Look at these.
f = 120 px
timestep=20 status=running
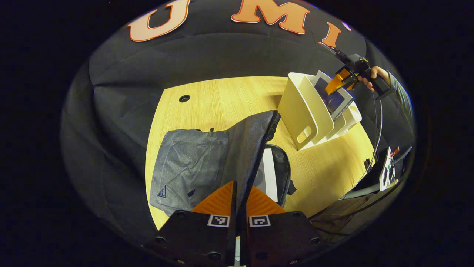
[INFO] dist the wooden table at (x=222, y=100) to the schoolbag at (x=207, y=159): 30 cm.
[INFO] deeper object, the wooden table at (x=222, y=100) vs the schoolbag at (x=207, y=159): The wooden table.
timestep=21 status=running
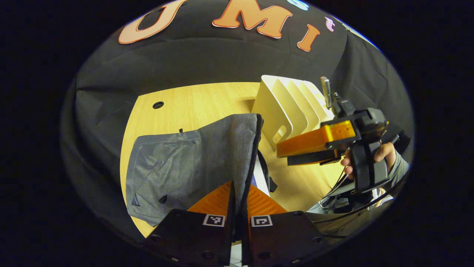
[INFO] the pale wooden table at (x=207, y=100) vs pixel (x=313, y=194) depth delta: 20 cm.
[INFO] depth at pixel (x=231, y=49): 43 cm.
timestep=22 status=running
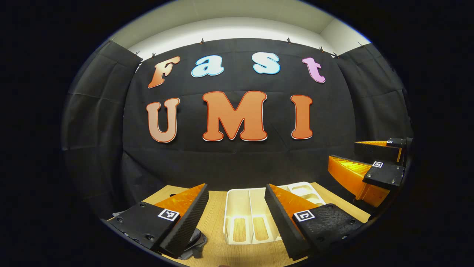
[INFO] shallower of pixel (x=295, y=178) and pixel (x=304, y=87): Pixel (x=304, y=87).
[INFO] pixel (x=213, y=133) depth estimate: 55 cm.
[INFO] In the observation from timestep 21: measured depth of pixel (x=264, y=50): 48 cm.
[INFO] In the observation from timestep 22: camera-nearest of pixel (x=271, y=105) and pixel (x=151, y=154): Pixel (x=271, y=105).
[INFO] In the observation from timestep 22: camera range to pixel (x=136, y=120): 60 cm.
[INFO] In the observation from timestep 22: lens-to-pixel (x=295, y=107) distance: 52 cm.
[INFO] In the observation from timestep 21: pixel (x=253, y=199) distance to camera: 10 cm.
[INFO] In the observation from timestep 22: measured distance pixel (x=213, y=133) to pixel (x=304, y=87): 54 cm.
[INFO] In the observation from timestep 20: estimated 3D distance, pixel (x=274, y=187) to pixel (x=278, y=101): 41 cm.
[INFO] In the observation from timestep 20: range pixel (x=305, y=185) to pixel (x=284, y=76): 68 cm.
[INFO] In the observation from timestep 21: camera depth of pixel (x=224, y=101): 52 cm.
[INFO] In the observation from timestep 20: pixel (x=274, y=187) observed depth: 26 cm.
